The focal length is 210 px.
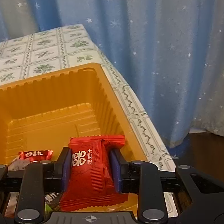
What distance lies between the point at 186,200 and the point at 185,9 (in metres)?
0.739

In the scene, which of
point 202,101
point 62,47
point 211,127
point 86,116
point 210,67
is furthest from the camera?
point 211,127

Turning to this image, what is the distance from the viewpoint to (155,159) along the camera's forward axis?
0.284 m

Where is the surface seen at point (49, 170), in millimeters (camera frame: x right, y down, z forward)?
(-29, 27, 94)

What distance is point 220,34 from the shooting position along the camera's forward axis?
0.819 m

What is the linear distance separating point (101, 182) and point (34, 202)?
0.059 m

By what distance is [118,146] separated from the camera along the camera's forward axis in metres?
0.143

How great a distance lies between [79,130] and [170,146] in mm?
921

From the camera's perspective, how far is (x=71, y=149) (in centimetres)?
13.4

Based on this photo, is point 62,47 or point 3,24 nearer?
point 62,47

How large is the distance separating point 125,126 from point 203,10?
0.686m

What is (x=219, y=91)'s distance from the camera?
1.029m

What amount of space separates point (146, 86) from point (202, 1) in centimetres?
44.6

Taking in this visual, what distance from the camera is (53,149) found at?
0.311 meters

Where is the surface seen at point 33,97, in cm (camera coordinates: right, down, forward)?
(-13.5, -2.4, 35.2)

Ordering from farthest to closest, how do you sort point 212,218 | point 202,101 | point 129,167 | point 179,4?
point 202,101
point 179,4
point 129,167
point 212,218

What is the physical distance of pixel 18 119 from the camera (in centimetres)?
36.1

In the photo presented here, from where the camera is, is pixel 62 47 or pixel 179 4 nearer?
pixel 62 47

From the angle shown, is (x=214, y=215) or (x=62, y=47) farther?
(x=62, y=47)

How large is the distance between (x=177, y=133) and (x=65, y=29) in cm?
75.8

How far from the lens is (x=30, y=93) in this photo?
347mm

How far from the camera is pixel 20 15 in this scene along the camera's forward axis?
0.629 metres

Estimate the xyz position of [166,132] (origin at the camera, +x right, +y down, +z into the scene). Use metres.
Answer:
(0.291, 0.109, 1.106)
